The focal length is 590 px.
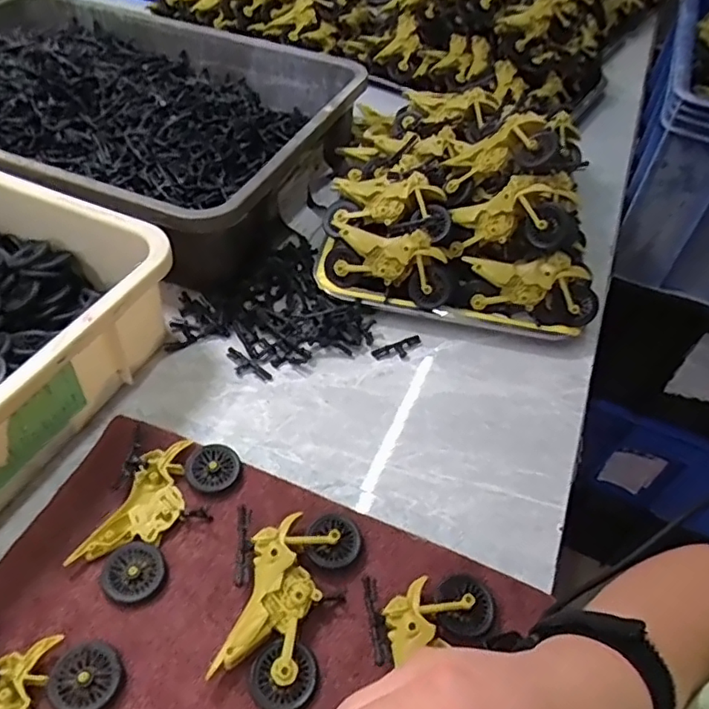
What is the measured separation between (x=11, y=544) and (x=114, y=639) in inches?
3.95

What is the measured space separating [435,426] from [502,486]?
70 millimetres

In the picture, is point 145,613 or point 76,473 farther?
point 76,473

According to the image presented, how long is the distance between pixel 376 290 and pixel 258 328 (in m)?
0.12

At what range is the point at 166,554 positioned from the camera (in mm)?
381

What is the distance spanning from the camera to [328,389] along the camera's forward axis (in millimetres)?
492

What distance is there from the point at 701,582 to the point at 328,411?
0.27 meters

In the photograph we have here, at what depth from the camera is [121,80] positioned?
0.68 metres

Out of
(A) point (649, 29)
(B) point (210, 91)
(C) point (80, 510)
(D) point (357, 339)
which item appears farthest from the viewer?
(A) point (649, 29)

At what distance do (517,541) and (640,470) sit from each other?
27.57 inches

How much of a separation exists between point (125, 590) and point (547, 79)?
77.2 centimetres

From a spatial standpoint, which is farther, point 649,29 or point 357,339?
point 649,29

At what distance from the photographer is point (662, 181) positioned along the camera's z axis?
652 mm

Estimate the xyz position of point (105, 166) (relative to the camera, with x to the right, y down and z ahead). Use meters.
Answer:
(-0.258, -0.194, 0.606)

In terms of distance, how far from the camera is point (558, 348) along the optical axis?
0.53 meters

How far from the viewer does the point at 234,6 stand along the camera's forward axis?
0.89 metres

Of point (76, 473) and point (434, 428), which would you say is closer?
point (76, 473)

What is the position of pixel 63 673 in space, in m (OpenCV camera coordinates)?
(-0.161, 0.177, 0.324)

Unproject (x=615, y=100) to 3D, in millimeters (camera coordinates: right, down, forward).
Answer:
(395, -384, 886)

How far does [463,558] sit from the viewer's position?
1.287ft

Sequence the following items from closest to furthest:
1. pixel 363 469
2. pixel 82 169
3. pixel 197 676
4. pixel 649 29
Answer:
pixel 197 676, pixel 363 469, pixel 82 169, pixel 649 29

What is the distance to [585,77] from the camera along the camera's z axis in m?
0.87

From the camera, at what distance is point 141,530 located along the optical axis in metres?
0.39
